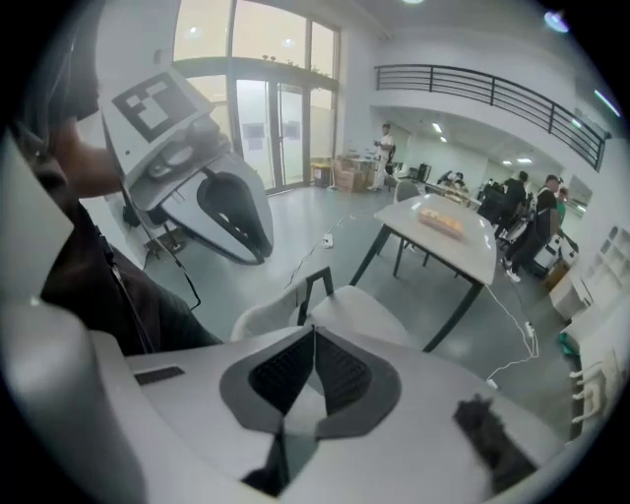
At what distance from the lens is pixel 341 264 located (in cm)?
152.4

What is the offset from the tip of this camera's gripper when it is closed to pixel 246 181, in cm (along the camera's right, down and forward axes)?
(-6.5, -12.5, 2.8)

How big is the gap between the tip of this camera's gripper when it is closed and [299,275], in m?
1.318

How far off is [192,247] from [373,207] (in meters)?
3.115

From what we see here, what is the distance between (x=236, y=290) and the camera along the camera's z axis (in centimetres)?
124.4

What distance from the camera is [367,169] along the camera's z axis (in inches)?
141.91

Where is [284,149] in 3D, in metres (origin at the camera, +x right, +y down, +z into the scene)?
(-0.667, -2.169, 2.710)

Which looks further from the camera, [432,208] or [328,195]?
[328,195]

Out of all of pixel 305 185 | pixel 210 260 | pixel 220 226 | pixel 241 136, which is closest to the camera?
pixel 220 226

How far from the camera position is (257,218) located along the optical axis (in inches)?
5.54

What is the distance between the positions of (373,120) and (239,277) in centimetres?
513.7

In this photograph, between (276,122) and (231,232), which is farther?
(276,122)

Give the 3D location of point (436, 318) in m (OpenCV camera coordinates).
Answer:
(1.038, 0.575, 1.009)

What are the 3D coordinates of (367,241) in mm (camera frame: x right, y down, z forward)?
(656, -134, 1841)

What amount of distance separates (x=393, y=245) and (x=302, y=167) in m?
2.767

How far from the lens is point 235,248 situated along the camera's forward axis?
11.4 centimetres

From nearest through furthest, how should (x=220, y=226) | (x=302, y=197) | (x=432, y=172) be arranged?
1. (x=220, y=226)
2. (x=302, y=197)
3. (x=432, y=172)

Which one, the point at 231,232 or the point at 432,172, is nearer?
the point at 231,232

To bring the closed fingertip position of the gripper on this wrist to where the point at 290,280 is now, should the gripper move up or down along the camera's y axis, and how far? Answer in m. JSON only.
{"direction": "down", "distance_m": 0.210}

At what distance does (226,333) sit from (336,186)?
11.857 feet

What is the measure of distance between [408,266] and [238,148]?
10.396 feet

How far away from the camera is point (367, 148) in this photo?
12.483ft

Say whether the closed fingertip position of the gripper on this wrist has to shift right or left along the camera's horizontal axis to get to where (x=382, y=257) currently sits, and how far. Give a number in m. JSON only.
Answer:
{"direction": "right", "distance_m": 0.757}

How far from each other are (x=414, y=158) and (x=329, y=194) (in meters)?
4.547

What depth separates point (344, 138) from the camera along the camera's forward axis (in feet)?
10.502

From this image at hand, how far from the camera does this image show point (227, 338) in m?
0.913

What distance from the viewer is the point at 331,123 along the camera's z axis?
306.1 cm
